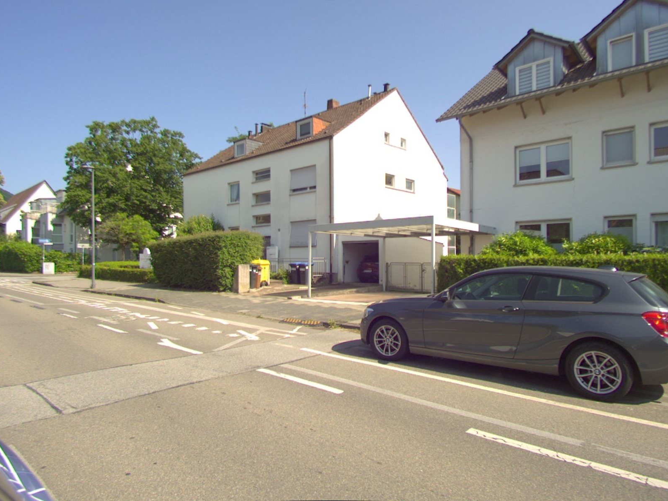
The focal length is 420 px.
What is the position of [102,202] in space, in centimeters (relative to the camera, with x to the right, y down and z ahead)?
(-2193, -442, 3934)

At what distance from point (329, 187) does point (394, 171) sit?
5.97 m

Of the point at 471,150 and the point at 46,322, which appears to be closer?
the point at 46,322

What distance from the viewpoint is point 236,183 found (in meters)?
27.9

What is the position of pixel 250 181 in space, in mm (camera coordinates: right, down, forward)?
(-5261, -4214, 26259)

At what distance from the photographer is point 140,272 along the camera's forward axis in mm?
23442

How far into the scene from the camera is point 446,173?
31397 millimetres

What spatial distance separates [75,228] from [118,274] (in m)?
24.3

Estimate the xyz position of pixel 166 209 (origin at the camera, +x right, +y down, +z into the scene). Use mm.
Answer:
(-18398, -4352, 45744)

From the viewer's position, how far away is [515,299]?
509 cm

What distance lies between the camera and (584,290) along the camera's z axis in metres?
4.66

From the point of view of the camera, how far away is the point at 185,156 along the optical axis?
44448 millimetres

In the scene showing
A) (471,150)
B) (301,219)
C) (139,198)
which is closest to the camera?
(471,150)

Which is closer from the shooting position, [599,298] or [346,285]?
[599,298]

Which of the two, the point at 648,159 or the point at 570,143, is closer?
the point at 648,159

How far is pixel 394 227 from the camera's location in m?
17.8

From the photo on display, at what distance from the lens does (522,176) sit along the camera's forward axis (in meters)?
15.3

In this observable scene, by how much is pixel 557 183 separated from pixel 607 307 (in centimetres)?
1166

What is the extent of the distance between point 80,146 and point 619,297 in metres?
44.0

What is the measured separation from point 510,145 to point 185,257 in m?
14.3

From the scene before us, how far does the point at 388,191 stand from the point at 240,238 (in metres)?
11.0

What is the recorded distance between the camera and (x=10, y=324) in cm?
794

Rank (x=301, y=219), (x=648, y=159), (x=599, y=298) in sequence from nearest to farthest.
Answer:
(x=599, y=298) < (x=648, y=159) < (x=301, y=219)
